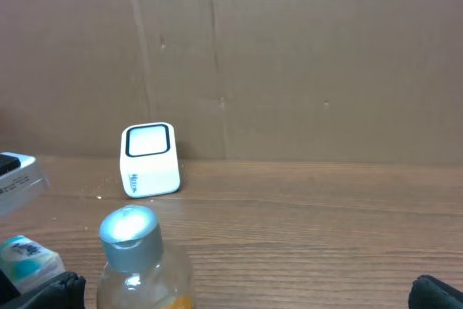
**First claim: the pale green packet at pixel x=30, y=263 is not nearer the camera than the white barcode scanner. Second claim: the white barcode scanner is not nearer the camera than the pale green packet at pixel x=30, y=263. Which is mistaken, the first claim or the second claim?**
the first claim

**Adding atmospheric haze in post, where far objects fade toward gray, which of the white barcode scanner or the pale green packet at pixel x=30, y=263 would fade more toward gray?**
the white barcode scanner

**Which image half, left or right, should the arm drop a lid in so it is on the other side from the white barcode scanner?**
right

